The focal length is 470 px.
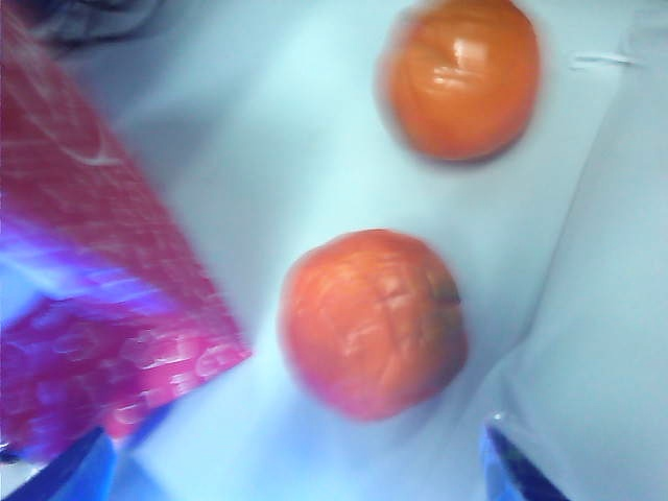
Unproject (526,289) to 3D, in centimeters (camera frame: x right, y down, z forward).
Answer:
(8.3, 1.8, 21.2)

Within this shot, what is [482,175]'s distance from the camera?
0.24 metres

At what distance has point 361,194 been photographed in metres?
0.27

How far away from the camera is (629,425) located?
0.18 m

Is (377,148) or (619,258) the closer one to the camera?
(619,258)

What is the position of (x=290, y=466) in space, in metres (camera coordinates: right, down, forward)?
(-0.023, 0.099, 0.217)

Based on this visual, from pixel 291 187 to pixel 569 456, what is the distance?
0.651ft

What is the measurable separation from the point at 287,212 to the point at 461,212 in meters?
0.10

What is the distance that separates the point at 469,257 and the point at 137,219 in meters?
0.16

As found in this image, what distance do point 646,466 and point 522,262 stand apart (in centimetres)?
9.0

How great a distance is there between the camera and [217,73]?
0.37m

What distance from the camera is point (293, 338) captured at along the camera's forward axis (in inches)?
6.92

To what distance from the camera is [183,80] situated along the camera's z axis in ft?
1.25

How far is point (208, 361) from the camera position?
246 millimetres

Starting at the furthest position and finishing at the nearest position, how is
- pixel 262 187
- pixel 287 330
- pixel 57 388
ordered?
pixel 262 187 > pixel 57 388 > pixel 287 330

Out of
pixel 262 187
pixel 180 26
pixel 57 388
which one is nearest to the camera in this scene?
pixel 57 388

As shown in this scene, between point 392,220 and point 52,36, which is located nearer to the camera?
point 392,220

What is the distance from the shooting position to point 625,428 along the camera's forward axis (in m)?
0.18

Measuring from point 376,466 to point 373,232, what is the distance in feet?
0.33

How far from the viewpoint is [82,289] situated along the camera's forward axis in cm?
18.7

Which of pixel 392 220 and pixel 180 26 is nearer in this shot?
pixel 392 220

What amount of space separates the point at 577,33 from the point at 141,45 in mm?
357

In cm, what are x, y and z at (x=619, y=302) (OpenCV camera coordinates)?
(11.4, 2.2, 19.5)
